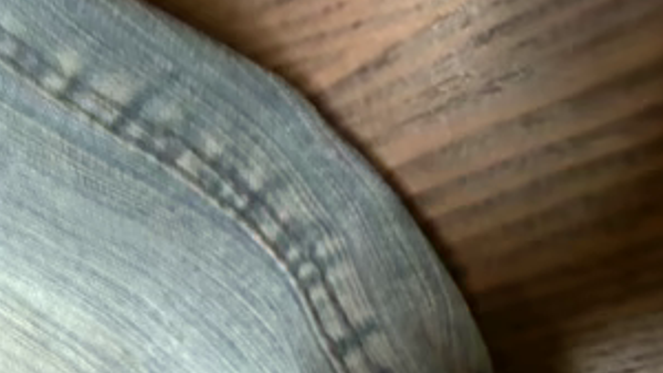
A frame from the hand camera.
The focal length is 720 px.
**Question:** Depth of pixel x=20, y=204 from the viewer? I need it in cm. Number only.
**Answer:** 12.2

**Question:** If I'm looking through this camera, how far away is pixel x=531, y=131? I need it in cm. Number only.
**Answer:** 9.9

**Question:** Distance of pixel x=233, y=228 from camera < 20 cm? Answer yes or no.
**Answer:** yes

